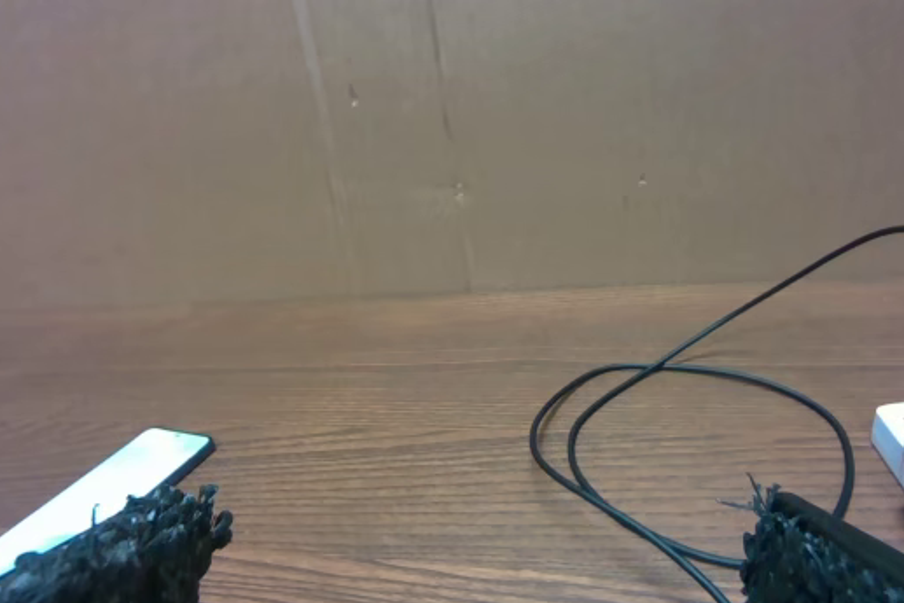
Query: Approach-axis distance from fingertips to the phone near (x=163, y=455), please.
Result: 26.6 centimetres
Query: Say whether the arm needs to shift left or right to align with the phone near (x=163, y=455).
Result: left
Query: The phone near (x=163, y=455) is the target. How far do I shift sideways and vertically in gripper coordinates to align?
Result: 24.4 centimetres left, then 20.2 centimetres down
